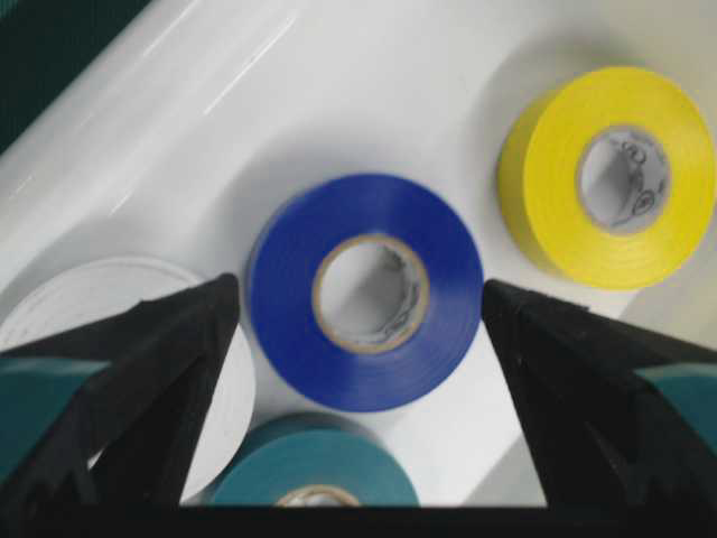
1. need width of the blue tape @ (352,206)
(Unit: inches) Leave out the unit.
2.9
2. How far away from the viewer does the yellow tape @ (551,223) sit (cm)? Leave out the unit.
23.6
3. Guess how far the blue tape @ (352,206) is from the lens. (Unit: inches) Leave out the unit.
8.7
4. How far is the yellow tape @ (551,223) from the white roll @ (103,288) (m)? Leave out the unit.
0.143
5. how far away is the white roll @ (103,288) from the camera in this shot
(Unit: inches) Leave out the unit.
8.2
